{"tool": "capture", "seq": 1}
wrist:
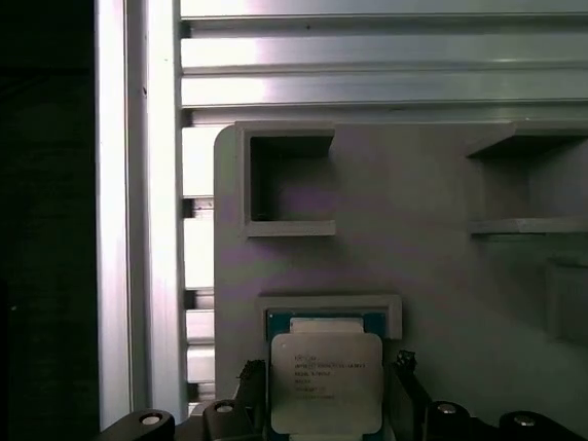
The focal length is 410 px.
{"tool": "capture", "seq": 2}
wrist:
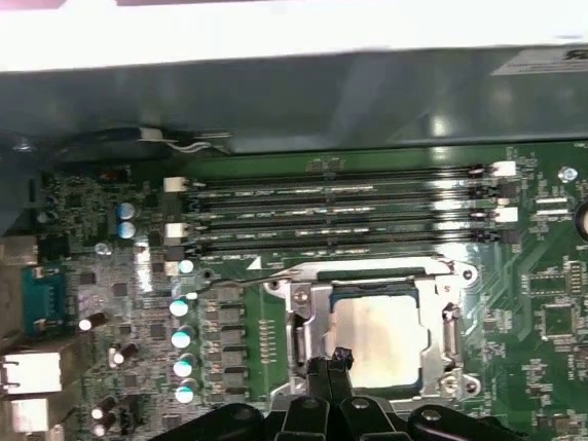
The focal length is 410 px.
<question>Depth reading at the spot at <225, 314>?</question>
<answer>195 millimeters</answer>
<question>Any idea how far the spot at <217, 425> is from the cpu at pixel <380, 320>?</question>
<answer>111 millimeters</answer>
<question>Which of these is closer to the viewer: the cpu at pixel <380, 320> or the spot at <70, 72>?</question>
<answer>The spot at <70, 72></answer>
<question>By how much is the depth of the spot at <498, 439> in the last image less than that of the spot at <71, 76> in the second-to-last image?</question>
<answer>924 millimeters</answer>
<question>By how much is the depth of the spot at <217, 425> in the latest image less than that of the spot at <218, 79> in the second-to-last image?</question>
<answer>83 millimeters</answer>
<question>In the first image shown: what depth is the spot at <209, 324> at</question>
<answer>178 millimeters</answer>
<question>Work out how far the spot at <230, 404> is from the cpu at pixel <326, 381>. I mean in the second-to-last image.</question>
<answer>51 millimeters</answer>
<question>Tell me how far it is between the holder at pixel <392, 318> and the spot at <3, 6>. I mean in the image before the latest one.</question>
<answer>1289 millimeters</answer>
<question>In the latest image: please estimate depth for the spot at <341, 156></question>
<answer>198 millimeters</answer>
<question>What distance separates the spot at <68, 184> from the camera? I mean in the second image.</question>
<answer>201 millimeters</answer>
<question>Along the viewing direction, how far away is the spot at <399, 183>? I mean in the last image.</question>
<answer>197 millimeters</answer>
